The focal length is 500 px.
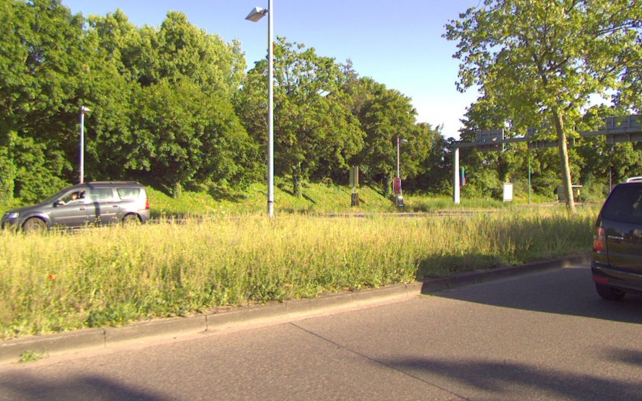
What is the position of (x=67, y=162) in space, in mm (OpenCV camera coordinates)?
(-16251, -2302, 30749)

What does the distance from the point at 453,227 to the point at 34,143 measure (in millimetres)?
27878

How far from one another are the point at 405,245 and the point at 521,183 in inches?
2661

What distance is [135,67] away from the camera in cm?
4347

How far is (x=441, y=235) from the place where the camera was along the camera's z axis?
29.3 ft

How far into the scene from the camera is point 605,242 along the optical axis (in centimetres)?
589

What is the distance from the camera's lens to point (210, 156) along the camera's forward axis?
3966 cm

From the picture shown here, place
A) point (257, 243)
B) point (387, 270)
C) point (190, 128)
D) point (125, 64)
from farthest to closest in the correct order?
1. point (125, 64)
2. point (190, 128)
3. point (387, 270)
4. point (257, 243)

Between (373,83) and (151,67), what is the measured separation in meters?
26.6

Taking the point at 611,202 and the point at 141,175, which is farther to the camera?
the point at 141,175

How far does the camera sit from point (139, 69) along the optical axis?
43362mm

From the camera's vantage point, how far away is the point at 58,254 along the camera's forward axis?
19.0 feet

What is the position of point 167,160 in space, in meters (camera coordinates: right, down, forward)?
(-11.09, -2.77, 35.32)

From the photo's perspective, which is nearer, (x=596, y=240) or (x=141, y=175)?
(x=596, y=240)

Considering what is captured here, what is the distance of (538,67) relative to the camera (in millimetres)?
21025

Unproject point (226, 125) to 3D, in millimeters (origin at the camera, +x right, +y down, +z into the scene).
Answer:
(-6486, -4924, 33542)

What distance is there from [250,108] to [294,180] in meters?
8.48

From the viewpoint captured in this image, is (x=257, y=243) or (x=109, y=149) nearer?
(x=257, y=243)

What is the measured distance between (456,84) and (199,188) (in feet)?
75.1

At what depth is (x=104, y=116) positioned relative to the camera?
2998 cm

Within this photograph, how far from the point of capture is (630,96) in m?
27.1

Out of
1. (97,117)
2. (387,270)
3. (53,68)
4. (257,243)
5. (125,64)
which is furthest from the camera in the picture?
(125,64)

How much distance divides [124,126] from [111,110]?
184 cm
